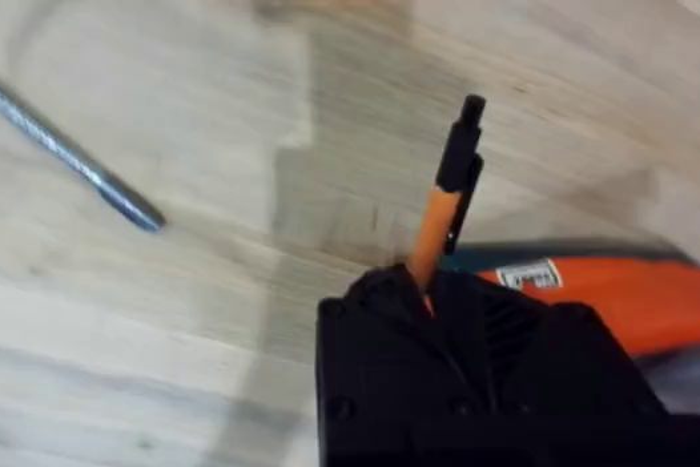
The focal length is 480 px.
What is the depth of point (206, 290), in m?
0.341
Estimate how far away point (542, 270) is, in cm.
30.5
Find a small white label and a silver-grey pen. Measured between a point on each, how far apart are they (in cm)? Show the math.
Small white label: pixel (536, 272), depth ≈ 30.3 cm
Silver-grey pen: pixel (125, 200), depth ≈ 30.2 cm
Gap across the image ≈ 26.1 cm
Depth gap = 30.3 - 30.2 = 0.1 cm
Distance = sqrt(gap across the image^2 + depth gap^2) = sqrt(26.1^2 + 0.1^2) = 26.1 cm
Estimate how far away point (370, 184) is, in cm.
32.4
